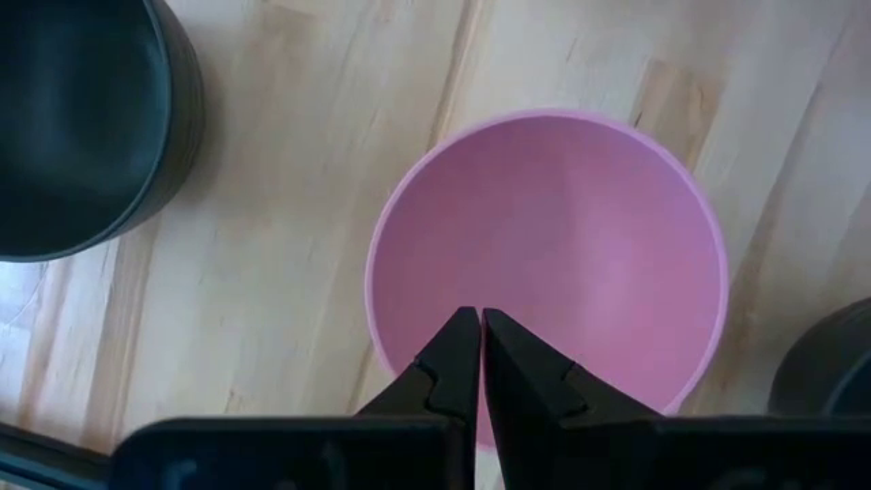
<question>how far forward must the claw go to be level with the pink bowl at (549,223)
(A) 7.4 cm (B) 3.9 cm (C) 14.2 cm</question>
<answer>C</answer>
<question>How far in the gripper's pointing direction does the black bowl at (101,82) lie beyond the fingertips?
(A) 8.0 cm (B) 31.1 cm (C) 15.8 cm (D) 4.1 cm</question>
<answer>C</answer>
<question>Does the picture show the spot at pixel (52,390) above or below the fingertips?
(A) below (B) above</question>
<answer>A</answer>
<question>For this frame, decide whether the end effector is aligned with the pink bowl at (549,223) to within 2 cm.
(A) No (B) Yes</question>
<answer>A</answer>
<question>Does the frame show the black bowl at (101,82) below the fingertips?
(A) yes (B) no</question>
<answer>B</answer>
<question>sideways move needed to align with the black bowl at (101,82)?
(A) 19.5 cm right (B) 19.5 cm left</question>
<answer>B</answer>
